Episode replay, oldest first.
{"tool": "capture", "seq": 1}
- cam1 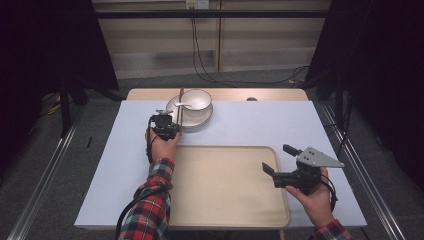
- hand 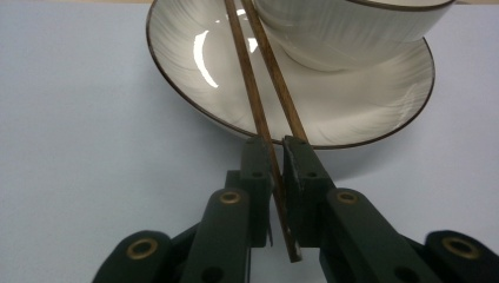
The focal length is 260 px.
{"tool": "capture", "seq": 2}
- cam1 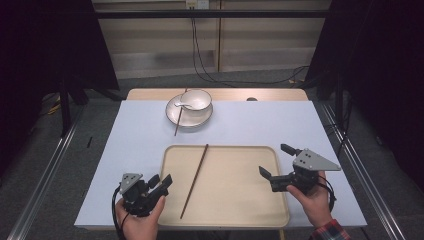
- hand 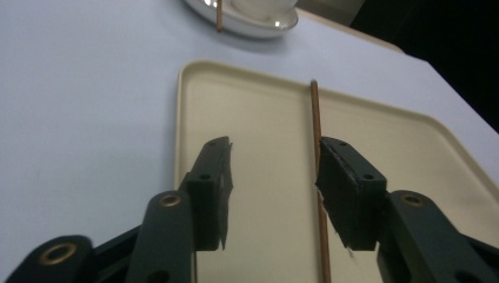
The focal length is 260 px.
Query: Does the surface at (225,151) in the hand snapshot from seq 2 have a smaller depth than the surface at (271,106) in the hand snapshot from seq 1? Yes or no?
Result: Yes.
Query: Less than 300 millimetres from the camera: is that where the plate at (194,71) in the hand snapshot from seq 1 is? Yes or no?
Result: Yes.
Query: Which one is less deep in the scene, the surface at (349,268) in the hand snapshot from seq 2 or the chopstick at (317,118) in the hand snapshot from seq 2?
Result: The surface at (349,268) in the hand snapshot from seq 2.
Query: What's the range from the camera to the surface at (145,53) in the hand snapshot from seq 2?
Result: Approx. 238 millimetres.
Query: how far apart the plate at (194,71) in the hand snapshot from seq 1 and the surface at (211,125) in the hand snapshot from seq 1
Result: Approx. 39 millimetres.
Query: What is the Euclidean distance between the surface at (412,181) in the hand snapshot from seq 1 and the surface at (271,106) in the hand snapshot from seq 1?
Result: Approx. 95 millimetres.
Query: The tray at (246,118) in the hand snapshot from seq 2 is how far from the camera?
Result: Approx. 229 millimetres.
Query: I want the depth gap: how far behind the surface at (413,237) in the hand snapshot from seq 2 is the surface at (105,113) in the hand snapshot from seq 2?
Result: Approx. 126 millimetres.
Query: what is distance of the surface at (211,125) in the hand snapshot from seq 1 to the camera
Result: Approx. 155 millimetres.
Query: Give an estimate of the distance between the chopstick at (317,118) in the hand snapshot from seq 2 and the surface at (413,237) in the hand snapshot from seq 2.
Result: Approx. 218 millimetres.
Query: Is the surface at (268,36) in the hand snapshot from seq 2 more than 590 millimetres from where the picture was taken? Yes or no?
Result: No.
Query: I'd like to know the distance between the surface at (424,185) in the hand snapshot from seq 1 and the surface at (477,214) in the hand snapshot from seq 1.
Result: Approx. 31 millimetres.
